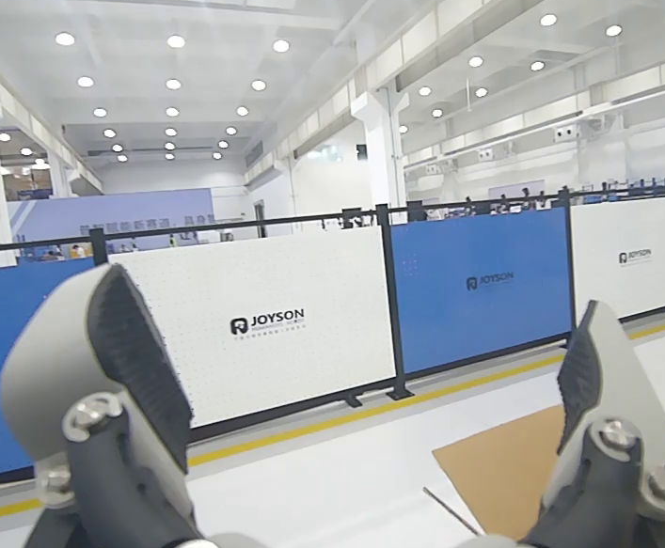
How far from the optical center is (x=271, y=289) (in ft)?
7.989

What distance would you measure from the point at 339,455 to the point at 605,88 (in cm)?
796.6

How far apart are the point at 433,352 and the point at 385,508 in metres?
1.261

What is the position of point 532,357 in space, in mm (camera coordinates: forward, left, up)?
(3022, -1384, -579)

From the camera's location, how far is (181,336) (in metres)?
2.299

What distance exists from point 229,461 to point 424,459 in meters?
0.934

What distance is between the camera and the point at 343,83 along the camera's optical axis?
8039mm

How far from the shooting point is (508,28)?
7.202 meters

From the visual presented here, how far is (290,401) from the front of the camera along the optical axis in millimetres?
2514

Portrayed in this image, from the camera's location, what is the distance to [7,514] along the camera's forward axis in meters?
1.905

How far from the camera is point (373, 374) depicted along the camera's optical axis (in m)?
2.667

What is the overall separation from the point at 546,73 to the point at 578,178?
1978mm

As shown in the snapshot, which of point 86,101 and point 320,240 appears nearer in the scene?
point 320,240

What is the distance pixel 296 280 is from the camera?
97.47 inches

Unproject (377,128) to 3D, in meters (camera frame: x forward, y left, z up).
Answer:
(7.760, -0.787, 2.524)

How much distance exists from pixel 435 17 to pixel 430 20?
0.345ft

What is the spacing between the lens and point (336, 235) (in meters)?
2.532

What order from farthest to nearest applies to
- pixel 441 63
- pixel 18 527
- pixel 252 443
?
1. pixel 441 63
2. pixel 252 443
3. pixel 18 527

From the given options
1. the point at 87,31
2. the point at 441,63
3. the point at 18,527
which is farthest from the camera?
the point at 441,63

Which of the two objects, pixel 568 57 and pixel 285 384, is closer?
pixel 285 384

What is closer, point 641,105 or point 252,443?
point 252,443

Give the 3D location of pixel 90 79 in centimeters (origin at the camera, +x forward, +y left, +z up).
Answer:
(733.5, 390.5, 314.4)

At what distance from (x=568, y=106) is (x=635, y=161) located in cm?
146.9
